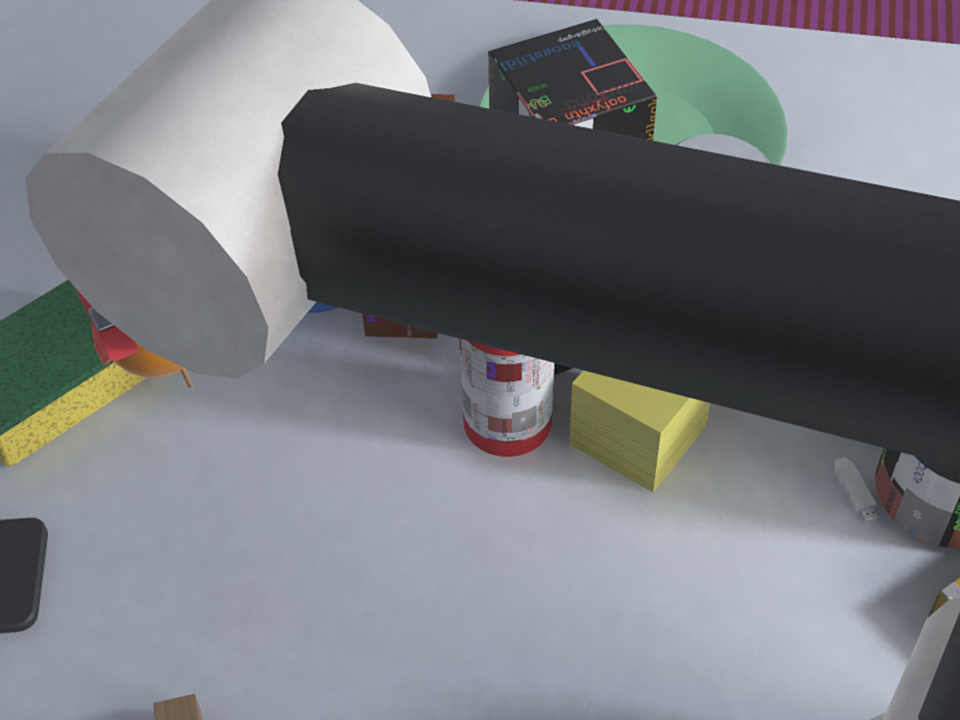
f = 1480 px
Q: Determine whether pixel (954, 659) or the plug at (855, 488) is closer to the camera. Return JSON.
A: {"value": "pixel (954, 659)"}
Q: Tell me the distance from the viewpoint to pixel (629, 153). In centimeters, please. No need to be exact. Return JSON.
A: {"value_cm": 47}
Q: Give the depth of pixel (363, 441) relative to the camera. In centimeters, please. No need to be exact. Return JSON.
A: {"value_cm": 88}
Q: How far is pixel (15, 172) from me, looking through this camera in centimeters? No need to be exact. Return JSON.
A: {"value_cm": 103}
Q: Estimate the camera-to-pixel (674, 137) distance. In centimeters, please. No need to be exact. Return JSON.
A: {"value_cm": 104}
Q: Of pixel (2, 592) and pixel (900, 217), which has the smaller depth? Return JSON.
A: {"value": "pixel (900, 217)"}
